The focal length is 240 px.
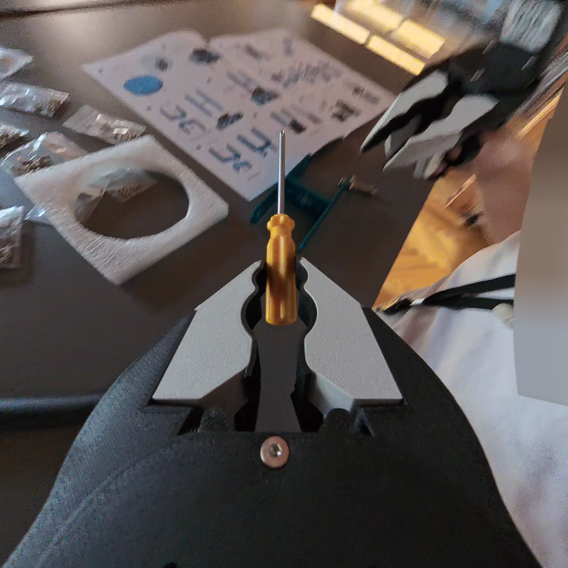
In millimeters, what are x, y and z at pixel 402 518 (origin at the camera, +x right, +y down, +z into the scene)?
(20, 40, 42)

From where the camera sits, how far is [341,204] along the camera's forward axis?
29.0cm

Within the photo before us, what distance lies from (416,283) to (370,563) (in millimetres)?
2031

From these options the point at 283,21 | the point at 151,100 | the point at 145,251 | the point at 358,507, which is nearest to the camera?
the point at 358,507

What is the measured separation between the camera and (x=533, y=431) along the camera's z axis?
0.509 feet

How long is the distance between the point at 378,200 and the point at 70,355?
338 mm

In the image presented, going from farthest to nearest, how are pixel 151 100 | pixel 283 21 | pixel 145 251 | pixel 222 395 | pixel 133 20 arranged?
pixel 283 21 > pixel 133 20 > pixel 151 100 > pixel 145 251 > pixel 222 395

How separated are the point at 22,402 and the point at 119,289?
0.08m

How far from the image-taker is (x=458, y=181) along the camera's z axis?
2657 mm

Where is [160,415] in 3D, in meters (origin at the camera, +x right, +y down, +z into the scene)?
(-0.031, 0.033, 0.060)

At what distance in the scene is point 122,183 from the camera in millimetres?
231

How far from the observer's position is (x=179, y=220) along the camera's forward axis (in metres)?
0.21

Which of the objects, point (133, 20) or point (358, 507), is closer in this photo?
point (358, 507)

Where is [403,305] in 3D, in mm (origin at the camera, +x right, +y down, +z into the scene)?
(132, 24, 269)

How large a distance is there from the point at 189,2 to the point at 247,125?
392 mm

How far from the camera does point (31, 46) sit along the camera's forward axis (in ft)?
0.97

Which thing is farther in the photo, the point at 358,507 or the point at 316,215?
the point at 316,215

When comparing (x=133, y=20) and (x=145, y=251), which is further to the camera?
(x=133, y=20)

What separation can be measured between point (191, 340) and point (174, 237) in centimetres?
14.8

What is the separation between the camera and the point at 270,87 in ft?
1.17

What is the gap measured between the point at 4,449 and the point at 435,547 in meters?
0.20

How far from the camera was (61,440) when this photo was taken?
0.14 metres

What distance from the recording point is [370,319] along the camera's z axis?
0.293ft
